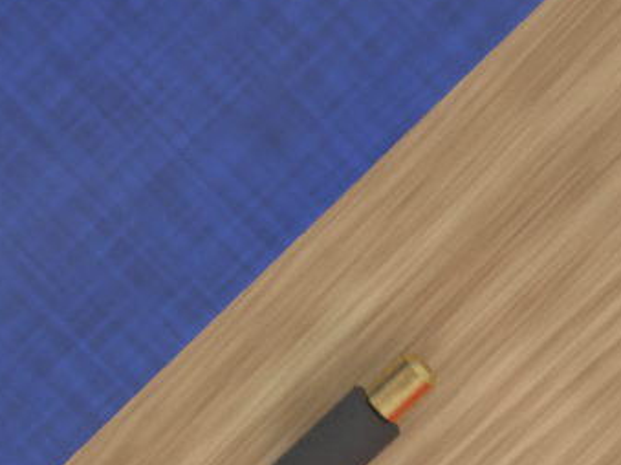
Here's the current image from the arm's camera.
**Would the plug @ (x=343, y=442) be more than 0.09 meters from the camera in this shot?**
Yes

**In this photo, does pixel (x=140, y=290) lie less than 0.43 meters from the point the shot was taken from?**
Yes

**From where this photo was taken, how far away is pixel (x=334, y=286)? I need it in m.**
Maybe 0.213 meters.

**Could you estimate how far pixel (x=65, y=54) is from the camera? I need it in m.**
Somewhere near 0.214 meters.

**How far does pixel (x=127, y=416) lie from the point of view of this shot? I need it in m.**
Its depth is about 0.223 meters.

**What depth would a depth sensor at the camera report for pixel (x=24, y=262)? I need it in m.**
About 0.221 meters from the camera.

